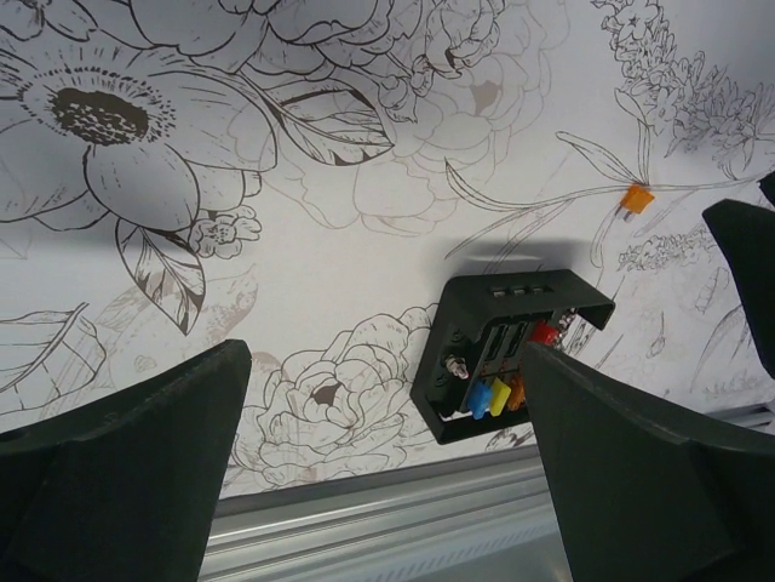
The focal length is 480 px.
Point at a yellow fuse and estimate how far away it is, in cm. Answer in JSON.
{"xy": [501, 391], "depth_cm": 24.7}
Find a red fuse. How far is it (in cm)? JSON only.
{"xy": [545, 330], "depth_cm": 23.7}
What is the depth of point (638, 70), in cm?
20.6
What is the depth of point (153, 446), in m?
0.09
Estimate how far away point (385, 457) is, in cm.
29.7
